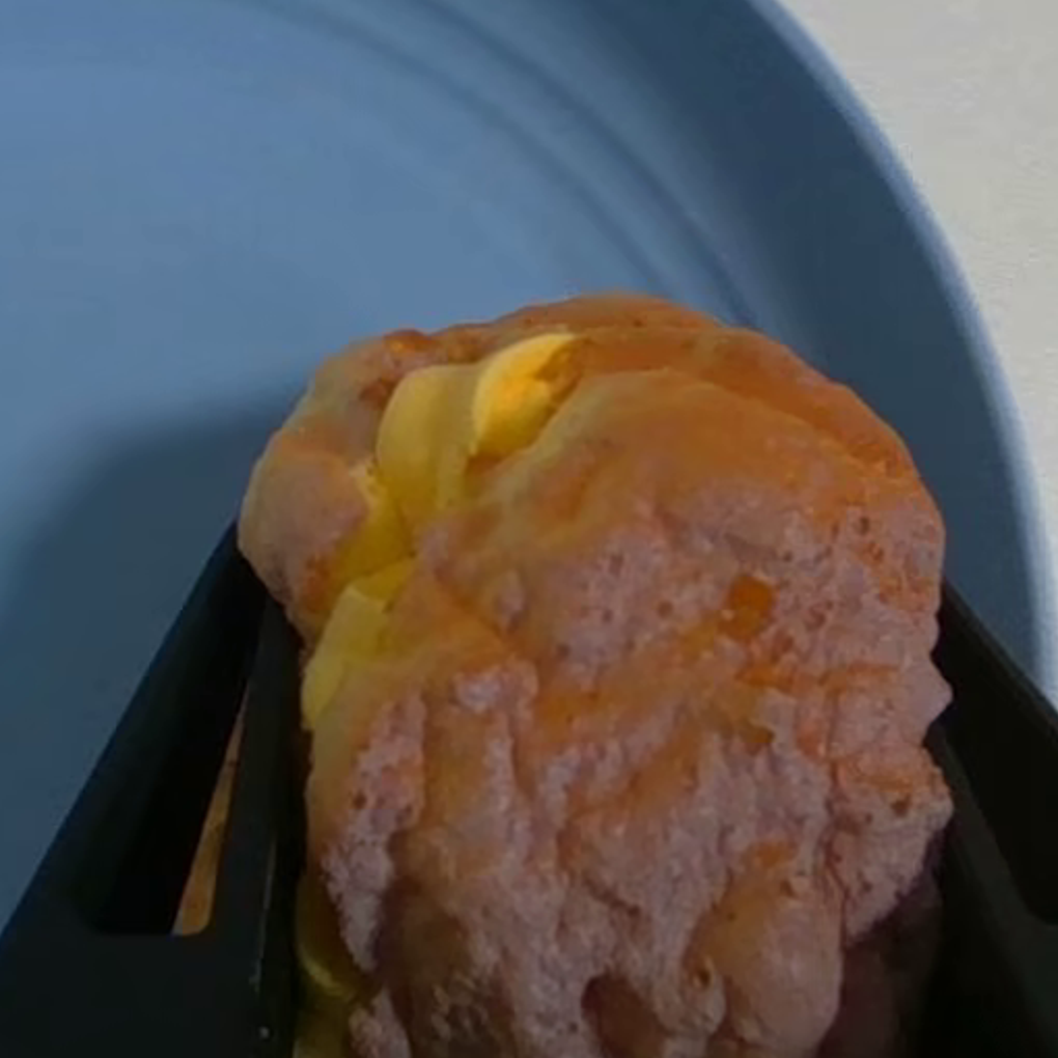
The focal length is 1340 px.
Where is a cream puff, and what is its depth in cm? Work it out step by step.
Location: (637, 745)
Edge pixels: (308, 806), (925, 743)
Apparent size = sqrt((925 - 308)**2 + (806 - 743)**2) = 620 px
True size ~ 4.4 cm
Depth = focal length * true size / apparent size = 1340 * 4.4 / 620 = 9.5 cm
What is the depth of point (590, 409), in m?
0.105
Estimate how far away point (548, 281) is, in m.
0.159
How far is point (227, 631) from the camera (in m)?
0.118
